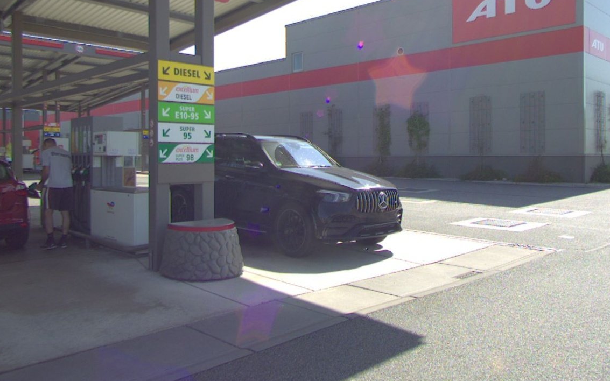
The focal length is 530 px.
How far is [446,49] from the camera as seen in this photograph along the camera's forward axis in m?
25.7

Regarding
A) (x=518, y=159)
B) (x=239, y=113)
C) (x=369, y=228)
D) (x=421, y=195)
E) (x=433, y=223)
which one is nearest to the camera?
(x=369, y=228)

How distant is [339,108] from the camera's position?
30595 millimetres

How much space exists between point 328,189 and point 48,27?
36.2 ft

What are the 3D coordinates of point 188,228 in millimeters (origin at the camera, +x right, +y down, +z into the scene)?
(-1376, 435, 6295)

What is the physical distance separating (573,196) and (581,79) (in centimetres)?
683

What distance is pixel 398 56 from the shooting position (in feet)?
90.8

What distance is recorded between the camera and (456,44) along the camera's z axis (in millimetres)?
25353

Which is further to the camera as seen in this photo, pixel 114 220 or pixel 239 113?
pixel 239 113

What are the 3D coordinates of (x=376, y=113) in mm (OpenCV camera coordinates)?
(3856, -3985, 28780)

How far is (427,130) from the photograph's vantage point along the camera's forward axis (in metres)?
26.5

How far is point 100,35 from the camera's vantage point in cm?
1538

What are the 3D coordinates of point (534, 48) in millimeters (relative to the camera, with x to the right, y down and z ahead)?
(9825, -5839, 22831)

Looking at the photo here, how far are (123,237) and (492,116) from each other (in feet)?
66.8

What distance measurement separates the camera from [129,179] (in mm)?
8253

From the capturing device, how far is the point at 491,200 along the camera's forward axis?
1604 centimetres

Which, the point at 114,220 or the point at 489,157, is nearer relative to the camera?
the point at 114,220

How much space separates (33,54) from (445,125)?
21.4 meters

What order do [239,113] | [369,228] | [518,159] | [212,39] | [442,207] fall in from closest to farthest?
[212,39], [369,228], [442,207], [518,159], [239,113]

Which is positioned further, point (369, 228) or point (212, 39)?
point (369, 228)

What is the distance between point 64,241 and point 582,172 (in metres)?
20.2

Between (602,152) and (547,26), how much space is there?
18.5 feet

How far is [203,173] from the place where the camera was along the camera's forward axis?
7073mm
